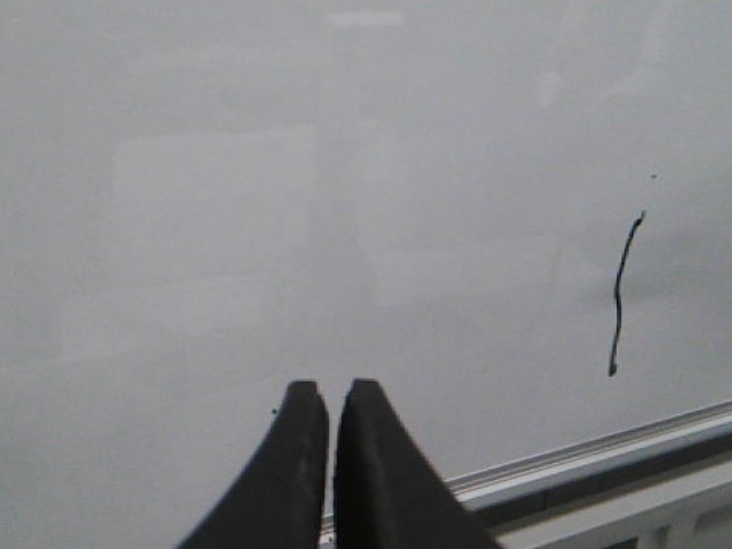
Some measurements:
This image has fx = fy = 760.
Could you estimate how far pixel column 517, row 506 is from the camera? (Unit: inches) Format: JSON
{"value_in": 15.3}
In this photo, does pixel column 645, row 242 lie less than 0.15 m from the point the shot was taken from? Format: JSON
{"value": false}
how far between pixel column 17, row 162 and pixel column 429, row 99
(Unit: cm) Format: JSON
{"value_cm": 13.9}
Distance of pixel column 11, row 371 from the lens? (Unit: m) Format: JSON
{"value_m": 0.249}
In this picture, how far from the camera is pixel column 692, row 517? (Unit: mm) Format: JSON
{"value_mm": 451}
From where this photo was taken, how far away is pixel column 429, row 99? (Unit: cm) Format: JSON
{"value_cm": 27.0}
